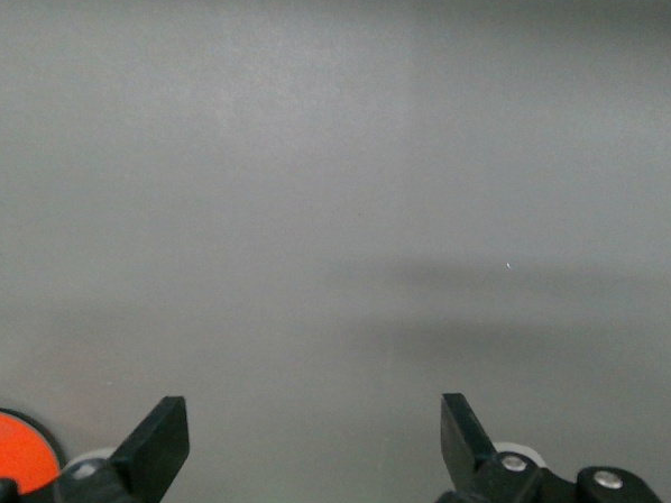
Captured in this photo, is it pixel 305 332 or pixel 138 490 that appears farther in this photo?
pixel 305 332

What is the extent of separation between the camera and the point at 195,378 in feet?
1.909

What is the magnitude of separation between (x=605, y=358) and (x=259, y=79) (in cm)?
54.4

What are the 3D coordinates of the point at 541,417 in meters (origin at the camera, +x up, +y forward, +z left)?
(-0.218, 0.561, -0.271)

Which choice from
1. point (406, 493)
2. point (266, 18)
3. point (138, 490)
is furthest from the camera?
point (406, 493)

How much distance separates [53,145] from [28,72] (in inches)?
3.30

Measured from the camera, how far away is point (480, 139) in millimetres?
496

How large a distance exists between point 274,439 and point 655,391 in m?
0.505

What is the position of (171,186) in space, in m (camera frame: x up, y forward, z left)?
(0.078, 0.529, 0.199)

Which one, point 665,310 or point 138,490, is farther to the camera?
point 665,310

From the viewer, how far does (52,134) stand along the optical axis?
0.525 m

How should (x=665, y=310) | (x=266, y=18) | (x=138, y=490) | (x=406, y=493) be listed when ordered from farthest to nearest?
(x=406, y=493), (x=665, y=310), (x=266, y=18), (x=138, y=490)

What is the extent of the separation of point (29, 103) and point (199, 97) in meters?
0.205

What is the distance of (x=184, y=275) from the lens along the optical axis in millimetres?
552

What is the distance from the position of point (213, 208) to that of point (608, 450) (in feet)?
1.981

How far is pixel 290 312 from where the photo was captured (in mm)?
554

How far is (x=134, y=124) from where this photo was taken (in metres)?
0.517

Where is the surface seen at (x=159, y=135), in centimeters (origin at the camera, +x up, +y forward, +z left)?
(13.7, 51.8, 20.8)

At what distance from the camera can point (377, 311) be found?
54.6 cm

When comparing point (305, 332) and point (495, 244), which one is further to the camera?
point (305, 332)

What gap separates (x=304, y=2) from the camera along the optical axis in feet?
1.570

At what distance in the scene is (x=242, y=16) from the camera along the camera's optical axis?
1.591 feet

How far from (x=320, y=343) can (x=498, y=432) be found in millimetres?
268
